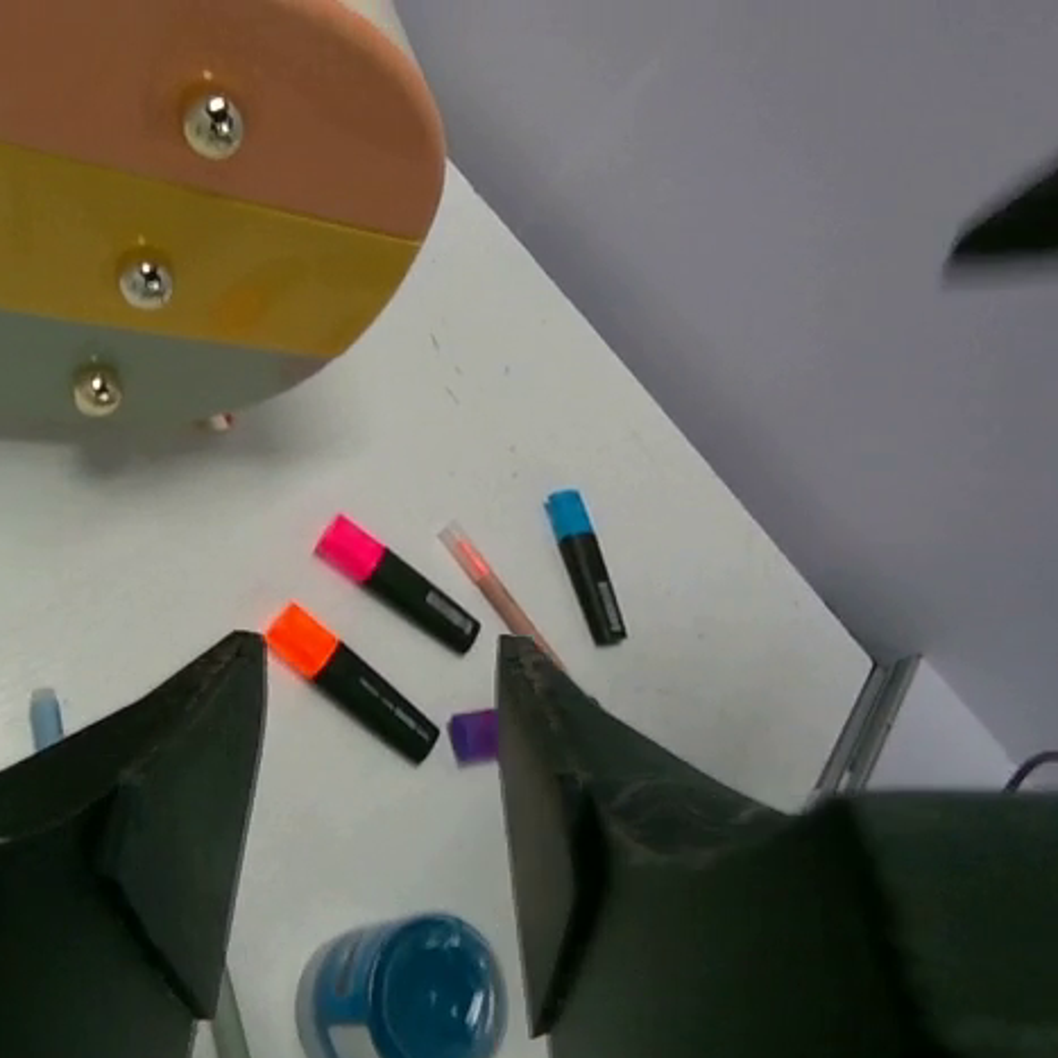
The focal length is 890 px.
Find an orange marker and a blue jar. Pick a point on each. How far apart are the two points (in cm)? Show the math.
Orange marker: pixel (297, 635), depth ≈ 44.7 cm
Blue jar: pixel (397, 997), depth ≈ 33.5 cm
Offset in the image plane ≈ 13.7 cm
Depth offset = 44.7 − 33.5 = 11.2 cm
Total distance = √(offset in the image plane² + depth offset²) = √(13.7² + 11.2²) = 17.7 cm
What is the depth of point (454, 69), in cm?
74.3
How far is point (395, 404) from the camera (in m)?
0.572
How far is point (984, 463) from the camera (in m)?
0.643
